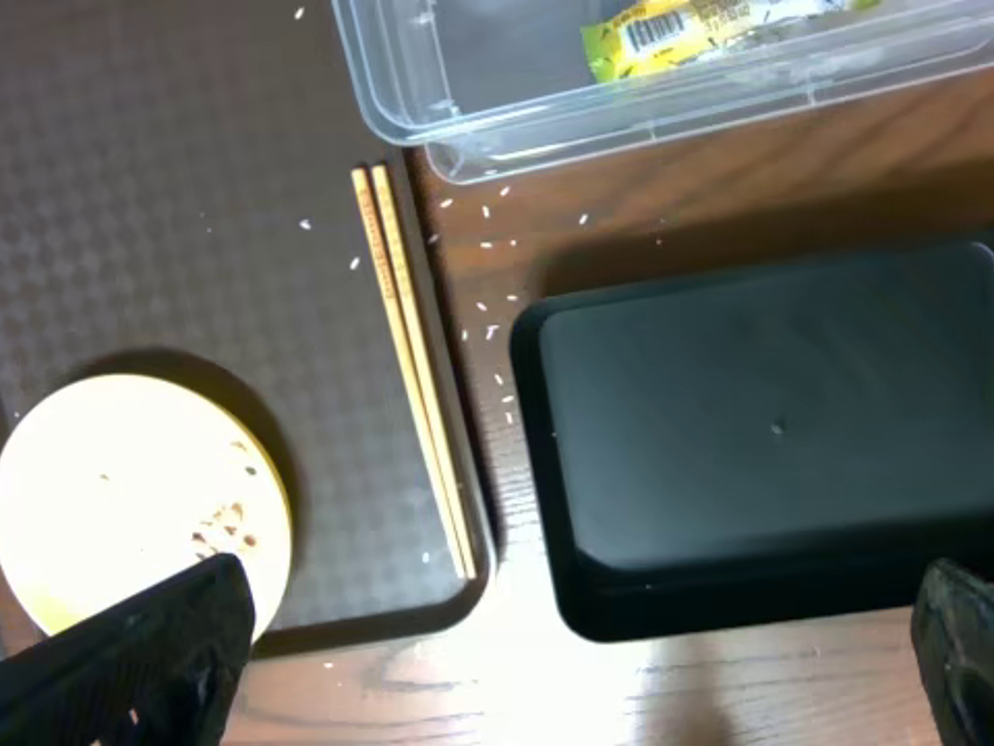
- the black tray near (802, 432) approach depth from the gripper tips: 25.1 centimetres
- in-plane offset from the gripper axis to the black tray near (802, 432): Right by 12.4 centimetres, down by 11.3 centimetres
